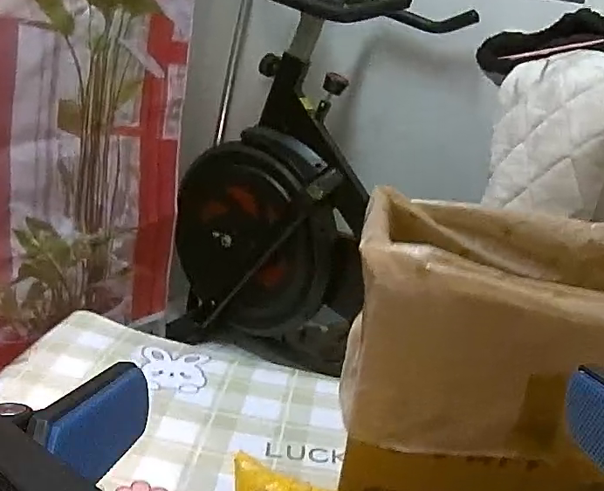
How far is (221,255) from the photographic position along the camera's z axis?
1.610m

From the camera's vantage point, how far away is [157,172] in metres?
1.265

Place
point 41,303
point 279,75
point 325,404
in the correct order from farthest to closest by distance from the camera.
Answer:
1. point 279,75
2. point 41,303
3. point 325,404

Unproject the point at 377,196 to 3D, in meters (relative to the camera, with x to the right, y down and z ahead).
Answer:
(0.064, -0.042, 0.546)

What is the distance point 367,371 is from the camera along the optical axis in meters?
0.409

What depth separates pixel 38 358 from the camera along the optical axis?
0.630 metres

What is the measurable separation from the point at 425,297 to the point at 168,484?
0.266 metres

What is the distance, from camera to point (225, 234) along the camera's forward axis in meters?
1.586

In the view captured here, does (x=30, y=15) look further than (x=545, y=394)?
Yes

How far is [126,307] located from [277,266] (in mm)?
392

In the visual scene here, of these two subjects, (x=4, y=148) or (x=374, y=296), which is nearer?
(x=374, y=296)

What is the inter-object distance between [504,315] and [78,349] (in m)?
0.463

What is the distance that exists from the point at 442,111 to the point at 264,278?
23.27 inches

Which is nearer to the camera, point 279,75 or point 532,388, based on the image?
point 532,388

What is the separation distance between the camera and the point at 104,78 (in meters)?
1.088

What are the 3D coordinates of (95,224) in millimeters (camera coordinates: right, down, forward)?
(-389, -36, 1180)

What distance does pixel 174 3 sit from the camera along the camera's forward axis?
115.3 cm

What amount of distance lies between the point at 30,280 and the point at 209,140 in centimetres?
81.6

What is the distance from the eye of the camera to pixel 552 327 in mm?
375

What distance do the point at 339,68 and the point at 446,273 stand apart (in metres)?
1.391

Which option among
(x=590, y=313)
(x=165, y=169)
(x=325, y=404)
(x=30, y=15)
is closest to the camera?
(x=590, y=313)

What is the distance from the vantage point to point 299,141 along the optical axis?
1448mm

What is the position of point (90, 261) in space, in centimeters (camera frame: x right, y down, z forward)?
(-40.3, 3.3, 119.1)
